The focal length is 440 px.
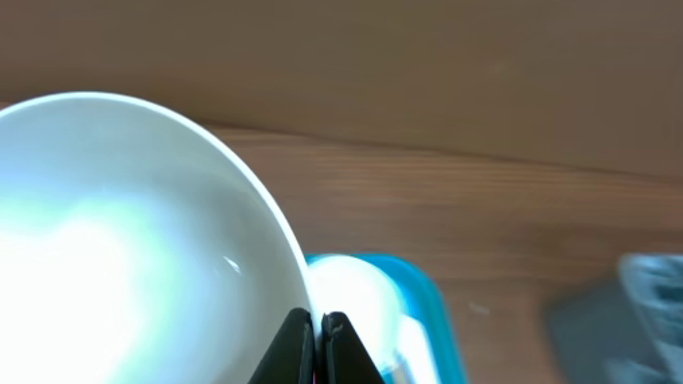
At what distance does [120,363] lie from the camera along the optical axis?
122 millimetres

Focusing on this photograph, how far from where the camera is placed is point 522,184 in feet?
1.780

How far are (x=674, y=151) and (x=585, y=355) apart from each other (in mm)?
361

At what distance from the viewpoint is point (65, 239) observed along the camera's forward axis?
12.4 cm

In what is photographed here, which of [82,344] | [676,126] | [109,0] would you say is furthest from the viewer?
[676,126]

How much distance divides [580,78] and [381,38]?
221 mm

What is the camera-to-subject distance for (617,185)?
1.972 ft

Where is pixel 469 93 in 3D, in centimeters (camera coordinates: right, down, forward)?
(13.1, -10.2, 45.1)

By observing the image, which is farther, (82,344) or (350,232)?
(350,232)

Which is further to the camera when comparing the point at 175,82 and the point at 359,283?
the point at 175,82

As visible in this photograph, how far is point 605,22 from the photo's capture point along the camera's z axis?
39.3 cm

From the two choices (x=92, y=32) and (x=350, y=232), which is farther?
(x=350, y=232)

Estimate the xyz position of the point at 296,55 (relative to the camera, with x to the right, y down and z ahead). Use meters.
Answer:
(-0.041, -0.122, 0.384)

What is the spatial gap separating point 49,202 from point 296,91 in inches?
12.59

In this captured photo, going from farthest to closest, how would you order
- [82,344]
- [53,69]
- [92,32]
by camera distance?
[53,69], [92,32], [82,344]

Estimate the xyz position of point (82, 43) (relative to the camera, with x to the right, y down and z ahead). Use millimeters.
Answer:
(-216, -124, 347)

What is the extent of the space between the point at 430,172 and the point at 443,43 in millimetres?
157

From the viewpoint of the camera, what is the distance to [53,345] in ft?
0.387

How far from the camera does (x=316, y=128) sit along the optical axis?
468mm

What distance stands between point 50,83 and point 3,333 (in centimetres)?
34.6

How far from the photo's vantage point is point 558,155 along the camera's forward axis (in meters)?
0.562

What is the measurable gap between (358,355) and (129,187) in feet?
0.285

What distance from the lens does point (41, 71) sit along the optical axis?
1.198ft
